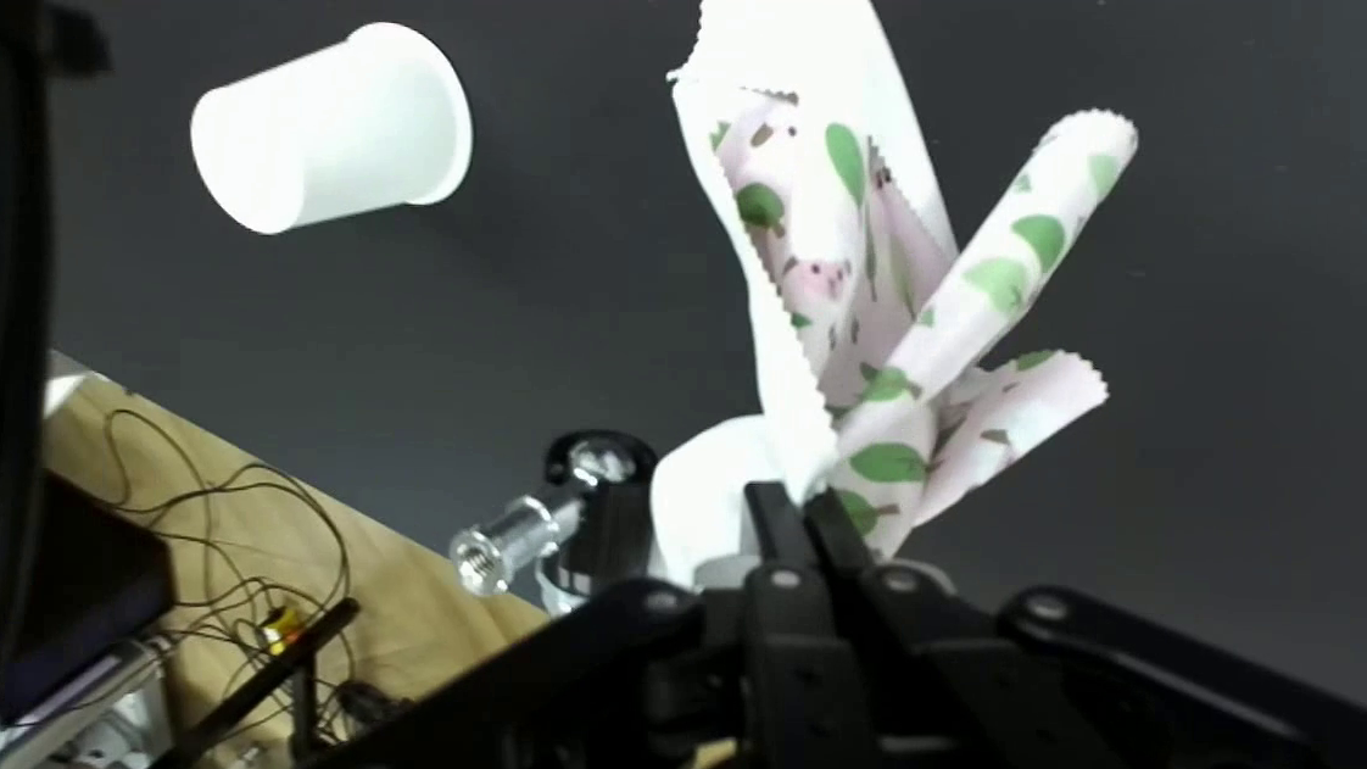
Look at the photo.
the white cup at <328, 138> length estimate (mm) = 132
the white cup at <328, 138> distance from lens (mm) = 394
